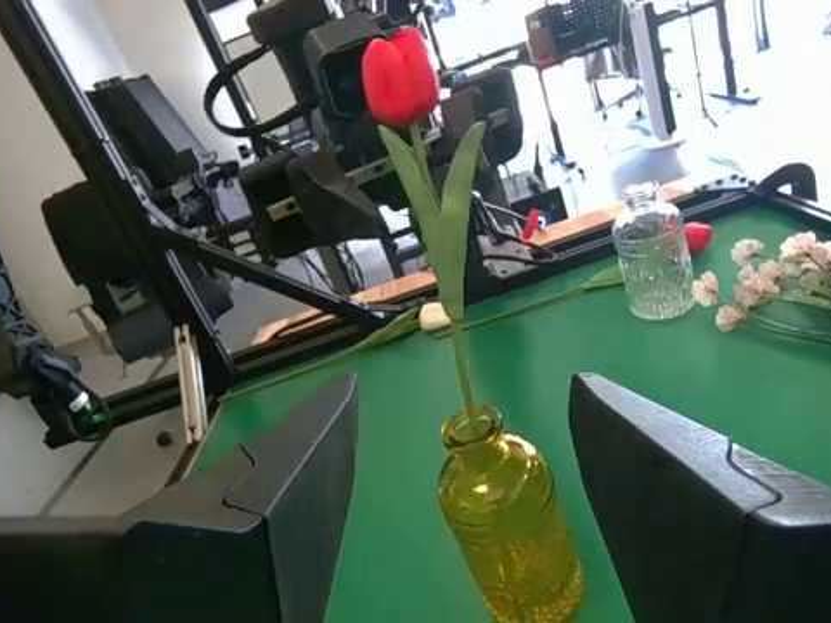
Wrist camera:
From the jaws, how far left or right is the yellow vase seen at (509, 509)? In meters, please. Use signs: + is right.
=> 0.032
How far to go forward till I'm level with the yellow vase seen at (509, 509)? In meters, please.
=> 0.134
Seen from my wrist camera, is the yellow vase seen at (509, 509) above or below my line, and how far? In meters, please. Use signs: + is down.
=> 0.141
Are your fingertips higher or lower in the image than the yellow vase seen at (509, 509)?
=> higher
